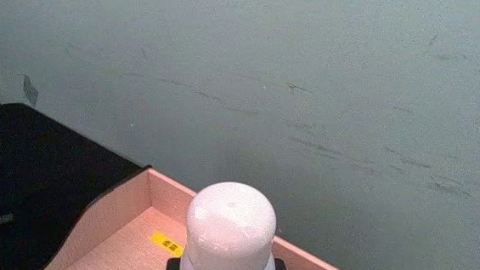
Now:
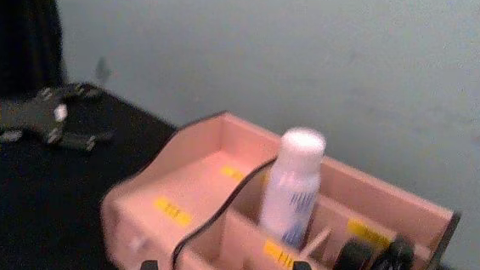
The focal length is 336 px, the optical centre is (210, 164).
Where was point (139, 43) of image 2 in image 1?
[61, 61]
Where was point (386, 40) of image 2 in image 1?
[328, 73]
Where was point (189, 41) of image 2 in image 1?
[112, 62]
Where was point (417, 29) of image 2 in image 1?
[362, 63]
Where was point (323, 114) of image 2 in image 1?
[267, 150]
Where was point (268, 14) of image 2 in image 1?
[194, 37]
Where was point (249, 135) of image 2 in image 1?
[178, 195]
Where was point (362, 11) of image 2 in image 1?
[297, 38]
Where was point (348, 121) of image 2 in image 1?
[295, 159]
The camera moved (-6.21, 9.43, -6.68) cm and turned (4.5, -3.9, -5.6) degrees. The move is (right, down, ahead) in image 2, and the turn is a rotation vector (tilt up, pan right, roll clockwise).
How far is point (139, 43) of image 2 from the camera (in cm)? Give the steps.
In image 1: (61, 61)
Lens distortion: small
Corrected for the turn = (61, 61) rotated by (-4.5, 3.9, 5.6) degrees = (99, 79)
Disparity in x = 99 − 139 = -40 px
Pixels from centre = 99 − 210 = -111 px
Depth = (focal length × move right − pixels from centre × move ahead) ÷ disparity = (336 × (-6.21) − (-111) × (-6.68)) ÷ (-40) = (-2086.56 − 741.48) ÷ (-40) = -2828.04 ÷ (-40) = 70.7 cm
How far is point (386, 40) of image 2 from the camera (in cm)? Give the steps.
In image 1: (328, 73)
Lens distortion: small
Corrected for the turn = (328, 73) rotated by (-4.5, 3.9, 5.6) degrees = (359, 112)
Disparity in y = 112 − 40 = 72 px
Pixels from centre = 112 − 164 = -52 px
Depth = (focal length × move down − pixels from centre × move ahead) ÷ disparity = (336 × 9.43 − (-52) × (-6.68)) ÷ 72 = (3168.48 − 347.36) ÷ 72 = 2821.12 ÷ 72 = 39.2 cm
